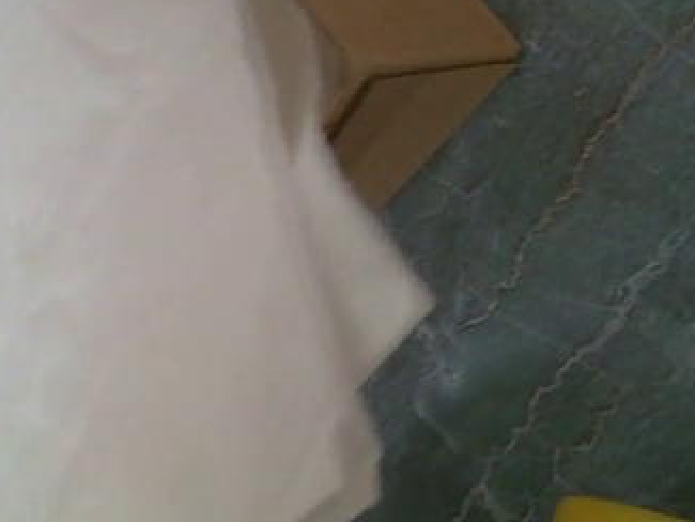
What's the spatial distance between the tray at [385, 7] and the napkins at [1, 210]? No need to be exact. Approximately 9 cm.
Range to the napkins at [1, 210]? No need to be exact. Its depth is about 16 cm.
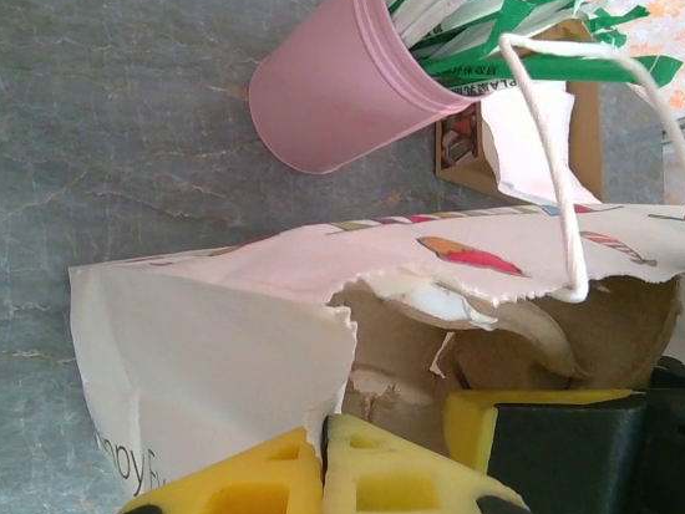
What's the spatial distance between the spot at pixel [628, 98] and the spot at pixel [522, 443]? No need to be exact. Approximately 81 cm.
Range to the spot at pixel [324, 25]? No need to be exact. Its depth is about 29 cm.
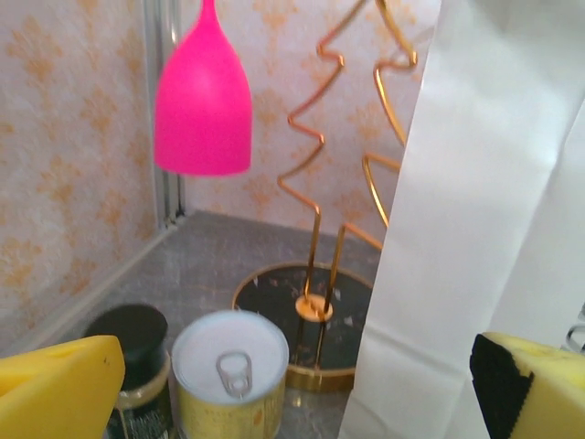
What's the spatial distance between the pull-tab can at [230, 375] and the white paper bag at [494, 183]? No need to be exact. Approximately 18 cm.
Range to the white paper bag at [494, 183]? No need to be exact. Its depth is about 14 cm.
